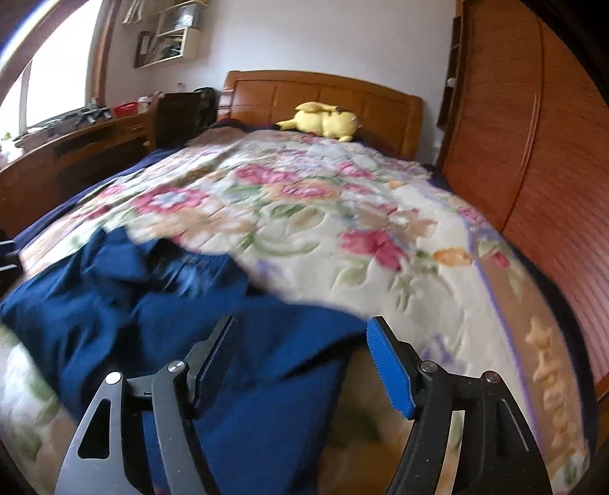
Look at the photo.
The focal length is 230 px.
How far does the camera sit from the surface at (x=196, y=85), in inches? Number only. 53.4
Let me know the depth of the surface at (x=213, y=306). I need it in inches. Number only. 9.4
From the camera, how far is the surface at (x=350, y=241), in inches? Number only. 17.4
For this photo, is the surface at (x=478, y=248) or the surface at (x=208, y=318) closer to the camera? surface at (x=208, y=318)
Given 90 in, is the surface at (x=281, y=154) nearer the camera than that? yes
